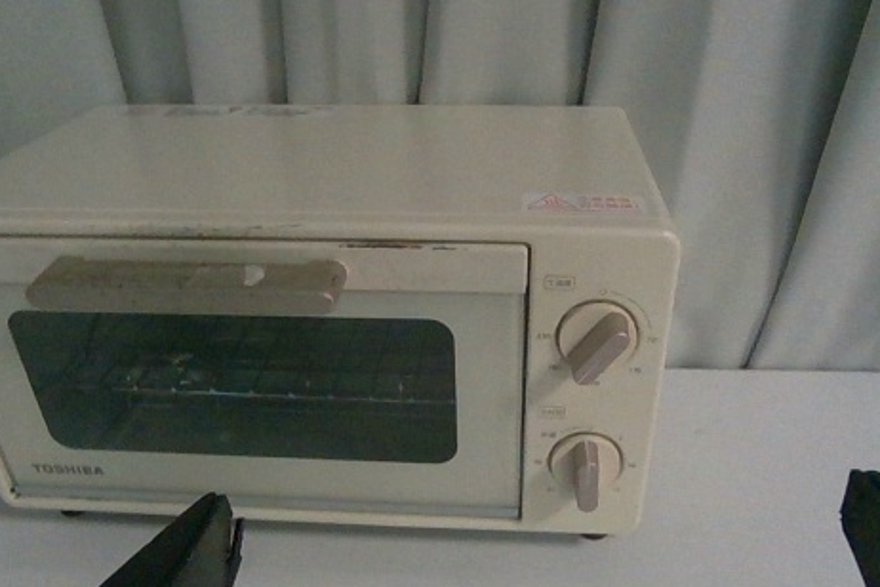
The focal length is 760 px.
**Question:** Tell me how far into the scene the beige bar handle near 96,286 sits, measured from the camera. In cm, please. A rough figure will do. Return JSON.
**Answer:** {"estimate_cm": 32}

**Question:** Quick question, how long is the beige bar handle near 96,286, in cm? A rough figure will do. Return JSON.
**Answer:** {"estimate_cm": 13}

